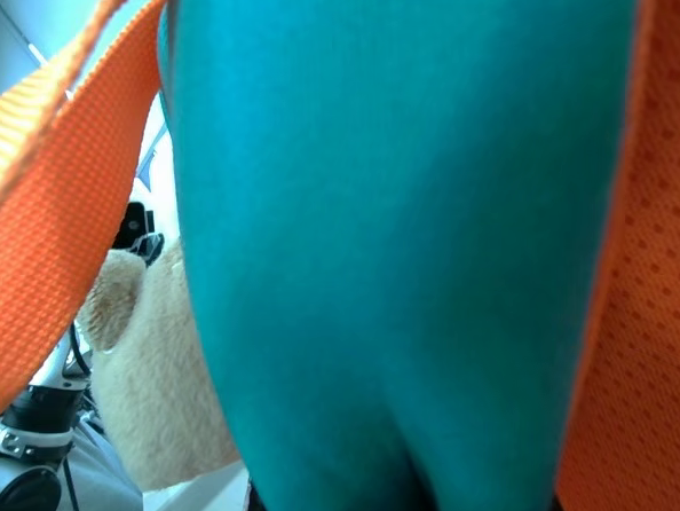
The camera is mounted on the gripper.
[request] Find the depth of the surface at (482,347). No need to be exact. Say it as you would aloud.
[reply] six centimetres
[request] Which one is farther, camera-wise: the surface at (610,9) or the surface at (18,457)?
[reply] the surface at (18,457)
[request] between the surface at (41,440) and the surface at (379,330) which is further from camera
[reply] the surface at (41,440)
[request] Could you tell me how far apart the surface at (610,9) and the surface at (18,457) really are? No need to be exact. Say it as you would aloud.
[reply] forty-six centimetres
